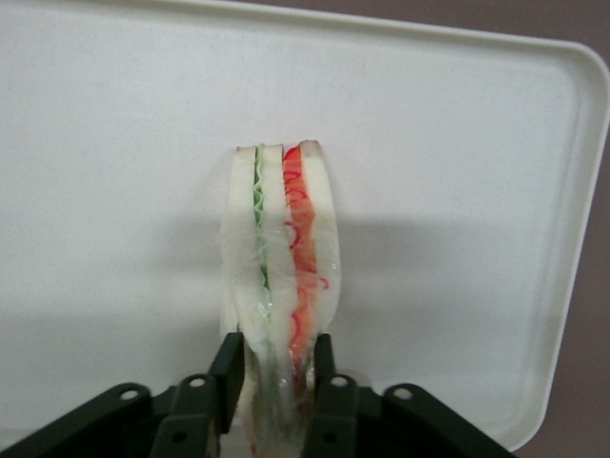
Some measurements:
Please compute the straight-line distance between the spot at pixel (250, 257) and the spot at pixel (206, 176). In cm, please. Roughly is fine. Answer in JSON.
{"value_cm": 7}

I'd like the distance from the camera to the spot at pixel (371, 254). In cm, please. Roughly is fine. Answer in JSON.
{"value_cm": 23}

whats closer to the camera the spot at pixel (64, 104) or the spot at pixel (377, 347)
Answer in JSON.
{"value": "spot at pixel (64, 104)"}

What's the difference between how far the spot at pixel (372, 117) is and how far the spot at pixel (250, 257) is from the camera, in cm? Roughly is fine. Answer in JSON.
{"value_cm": 5}

